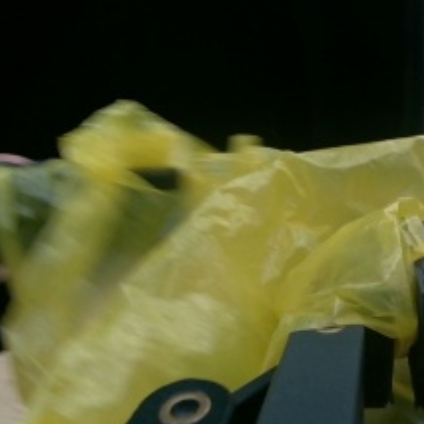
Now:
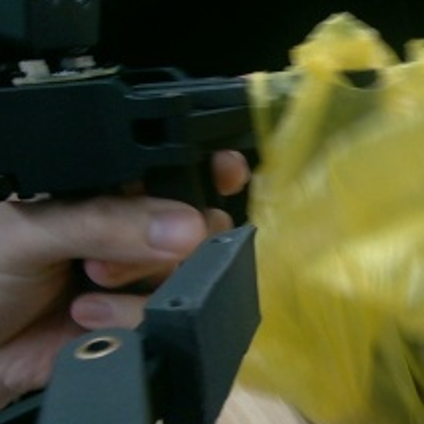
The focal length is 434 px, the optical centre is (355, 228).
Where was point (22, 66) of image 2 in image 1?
out of view
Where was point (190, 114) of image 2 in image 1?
out of view
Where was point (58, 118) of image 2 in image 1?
out of view
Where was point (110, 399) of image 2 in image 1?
on the gripper
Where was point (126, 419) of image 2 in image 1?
on the gripper
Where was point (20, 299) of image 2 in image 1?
out of view
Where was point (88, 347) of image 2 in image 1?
on the gripper
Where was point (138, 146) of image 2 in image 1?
moved
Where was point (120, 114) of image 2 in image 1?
moved
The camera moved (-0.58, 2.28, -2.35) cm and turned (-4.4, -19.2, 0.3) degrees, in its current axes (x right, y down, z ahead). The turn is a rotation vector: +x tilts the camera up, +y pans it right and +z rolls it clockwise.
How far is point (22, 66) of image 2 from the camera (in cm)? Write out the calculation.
Same point in image 1: out of view, so can't triangulate
Depth ≈ 13.7 cm
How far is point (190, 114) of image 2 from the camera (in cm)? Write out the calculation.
Same point in image 1: out of view, so can't triangulate
Depth ≈ 12.6 cm
